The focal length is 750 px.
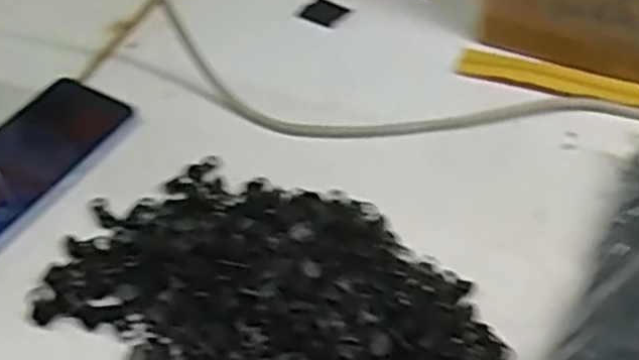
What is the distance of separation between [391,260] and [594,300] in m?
0.118

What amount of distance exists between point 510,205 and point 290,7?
25.6 centimetres

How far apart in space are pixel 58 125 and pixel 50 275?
0.423 feet

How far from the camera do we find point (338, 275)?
42.3 centimetres

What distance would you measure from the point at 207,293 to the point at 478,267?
0.162m

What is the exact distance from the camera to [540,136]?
52.5 centimetres

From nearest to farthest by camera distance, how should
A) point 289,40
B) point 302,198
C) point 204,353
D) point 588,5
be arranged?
point 204,353 < point 302,198 < point 588,5 < point 289,40

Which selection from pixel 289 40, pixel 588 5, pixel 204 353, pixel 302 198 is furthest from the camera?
pixel 289 40

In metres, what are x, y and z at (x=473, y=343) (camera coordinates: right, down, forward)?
(0.084, 0.090, 0.409)

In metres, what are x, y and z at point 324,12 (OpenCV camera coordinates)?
(0.004, -0.139, 0.631)

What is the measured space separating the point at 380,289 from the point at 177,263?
0.383ft

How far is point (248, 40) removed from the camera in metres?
0.591

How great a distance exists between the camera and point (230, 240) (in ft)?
1.455

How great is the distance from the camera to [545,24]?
22.13 inches

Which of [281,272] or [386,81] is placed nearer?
[281,272]

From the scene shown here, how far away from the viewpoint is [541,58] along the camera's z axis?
1.919 feet

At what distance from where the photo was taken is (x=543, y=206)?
0.482 m

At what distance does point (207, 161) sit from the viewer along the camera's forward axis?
0.511m

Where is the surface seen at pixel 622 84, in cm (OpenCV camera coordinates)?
(23.0, -7.3, 56.5)

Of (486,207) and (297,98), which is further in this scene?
(297,98)

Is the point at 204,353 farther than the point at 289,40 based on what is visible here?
No

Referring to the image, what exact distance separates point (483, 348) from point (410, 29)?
0.294 metres

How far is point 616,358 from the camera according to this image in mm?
359
